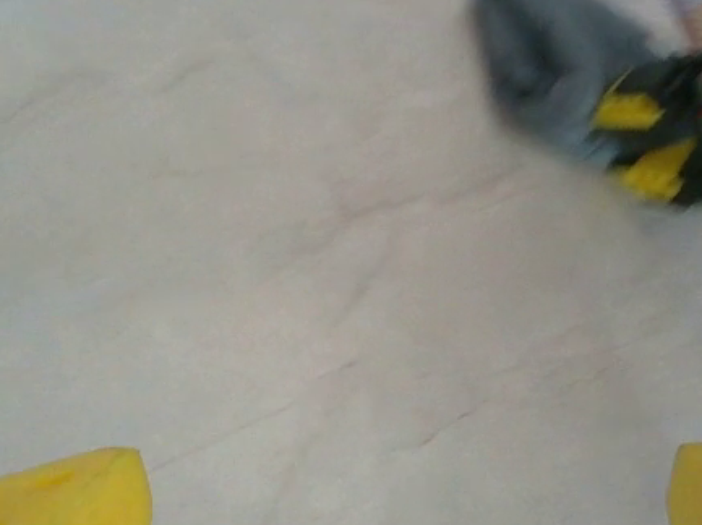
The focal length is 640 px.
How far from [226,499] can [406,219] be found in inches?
6.87

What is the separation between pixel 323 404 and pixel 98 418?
0.310ft

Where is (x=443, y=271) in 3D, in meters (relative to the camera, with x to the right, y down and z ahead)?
(0.053, 0.005, 0.359)

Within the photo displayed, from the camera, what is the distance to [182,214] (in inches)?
11.78

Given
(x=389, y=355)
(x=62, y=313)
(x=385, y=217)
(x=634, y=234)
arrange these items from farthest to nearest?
(x=634, y=234)
(x=385, y=217)
(x=389, y=355)
(x=62, y=313)

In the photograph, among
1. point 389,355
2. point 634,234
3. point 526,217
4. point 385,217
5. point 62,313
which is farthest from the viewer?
point 634,234

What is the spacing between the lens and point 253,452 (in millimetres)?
274

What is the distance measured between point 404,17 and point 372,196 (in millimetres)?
150

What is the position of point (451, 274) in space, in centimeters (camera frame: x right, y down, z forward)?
(5.8, 0.7, 36.1)

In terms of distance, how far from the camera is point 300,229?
325mm

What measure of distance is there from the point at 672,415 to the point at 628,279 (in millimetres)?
95

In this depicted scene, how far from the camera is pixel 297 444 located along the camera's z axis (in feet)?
0.930

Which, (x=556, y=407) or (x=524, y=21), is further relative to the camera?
(x=524, y=21)

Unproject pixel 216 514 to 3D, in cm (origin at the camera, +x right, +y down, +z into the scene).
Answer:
(-5.2, 9.9, 25.8)

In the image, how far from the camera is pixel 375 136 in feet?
1.222

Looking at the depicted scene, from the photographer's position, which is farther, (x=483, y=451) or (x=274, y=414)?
(x=483, y=451)

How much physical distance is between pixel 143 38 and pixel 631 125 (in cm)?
30.4

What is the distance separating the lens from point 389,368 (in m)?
0.319

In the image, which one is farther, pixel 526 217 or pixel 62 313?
pixel 526 217

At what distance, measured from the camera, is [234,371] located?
0.283 metres

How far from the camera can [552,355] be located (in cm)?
37.4

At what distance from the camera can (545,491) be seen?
0.335 metres

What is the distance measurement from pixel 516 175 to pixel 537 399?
5.90 inches
